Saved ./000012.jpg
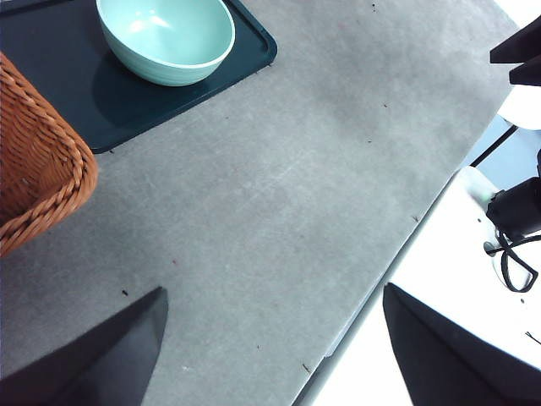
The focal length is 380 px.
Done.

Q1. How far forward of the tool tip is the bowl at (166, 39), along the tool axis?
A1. ~33.0 cm.

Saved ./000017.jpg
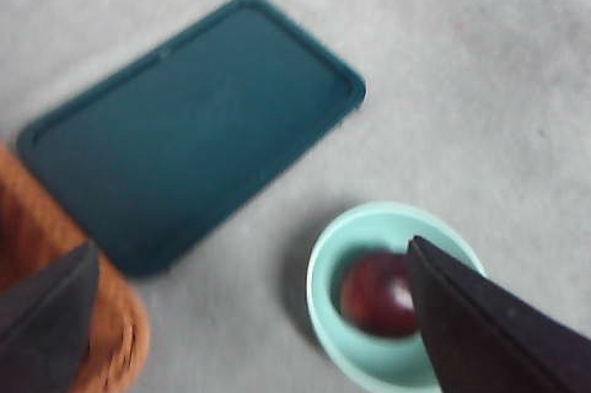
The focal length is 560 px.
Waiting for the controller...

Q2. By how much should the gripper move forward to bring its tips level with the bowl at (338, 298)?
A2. ~22.2 cm.

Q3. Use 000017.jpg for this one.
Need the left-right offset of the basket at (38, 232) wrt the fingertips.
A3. 13.4 cm to the left.

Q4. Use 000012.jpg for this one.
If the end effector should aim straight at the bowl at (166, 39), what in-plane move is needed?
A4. 11.6 cm to the left, 9.1 cm up.

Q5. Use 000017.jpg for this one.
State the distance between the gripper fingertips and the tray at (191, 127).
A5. ~34.2 cm.

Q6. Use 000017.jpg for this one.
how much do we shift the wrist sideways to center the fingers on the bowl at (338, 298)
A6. 5.8 cm to the right.

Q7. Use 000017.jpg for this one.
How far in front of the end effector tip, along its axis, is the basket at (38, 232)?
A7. ~19.4 cm.

